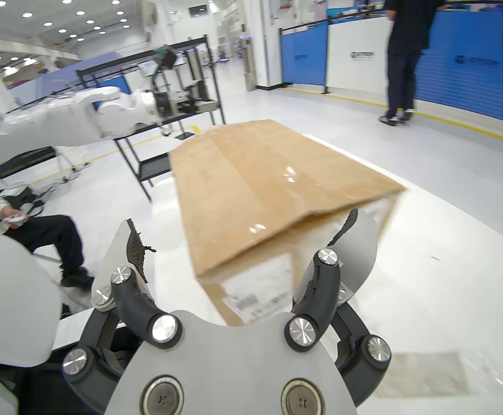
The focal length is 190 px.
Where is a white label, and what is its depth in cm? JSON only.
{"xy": [259, 293], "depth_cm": 22.3}
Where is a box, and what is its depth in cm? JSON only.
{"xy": [264, 195], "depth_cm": 21.5}
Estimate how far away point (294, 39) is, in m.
3.35
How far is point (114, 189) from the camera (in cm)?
215.4
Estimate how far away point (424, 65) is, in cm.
179.9
